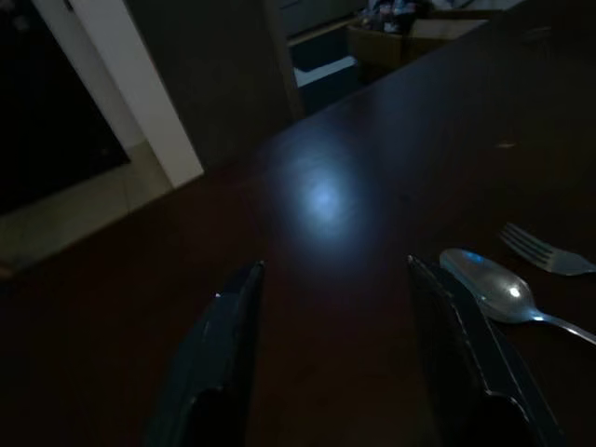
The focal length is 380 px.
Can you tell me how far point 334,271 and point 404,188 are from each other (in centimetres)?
10.6

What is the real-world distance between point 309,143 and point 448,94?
0.559ft

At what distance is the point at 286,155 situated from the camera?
42.7 cm

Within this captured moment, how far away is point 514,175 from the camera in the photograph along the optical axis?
1.004 feet

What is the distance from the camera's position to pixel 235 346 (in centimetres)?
7.5

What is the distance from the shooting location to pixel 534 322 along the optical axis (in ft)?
0.70

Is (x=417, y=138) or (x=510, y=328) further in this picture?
(x=417, y=138)

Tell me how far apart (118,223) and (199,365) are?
0.37 m

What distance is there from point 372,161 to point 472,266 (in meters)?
0.17

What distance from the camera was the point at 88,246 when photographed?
380mm

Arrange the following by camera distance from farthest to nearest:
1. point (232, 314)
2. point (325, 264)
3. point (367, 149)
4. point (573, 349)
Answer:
point (367, 149), point (325, 264), point (573, 349), point (232, 314)

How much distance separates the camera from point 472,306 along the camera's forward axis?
0.08m

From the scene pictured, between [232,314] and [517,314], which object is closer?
[232,314]

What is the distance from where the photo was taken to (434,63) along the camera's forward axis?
0.52 metres

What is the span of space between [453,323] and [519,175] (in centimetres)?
27.4

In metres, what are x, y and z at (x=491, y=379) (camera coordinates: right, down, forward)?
(0.034, 0.028, 0.068)

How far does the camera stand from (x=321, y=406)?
20.3 centimetres

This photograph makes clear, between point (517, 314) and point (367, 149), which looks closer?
point (517, 314)

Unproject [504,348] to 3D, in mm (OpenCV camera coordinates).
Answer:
(39, 24, 73)

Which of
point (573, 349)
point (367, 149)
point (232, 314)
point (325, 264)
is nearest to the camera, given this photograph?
point (232, 314)

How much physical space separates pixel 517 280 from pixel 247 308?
0.20 metres

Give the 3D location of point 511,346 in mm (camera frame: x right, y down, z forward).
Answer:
(41, 24, 74)

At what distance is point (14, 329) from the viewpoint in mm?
309
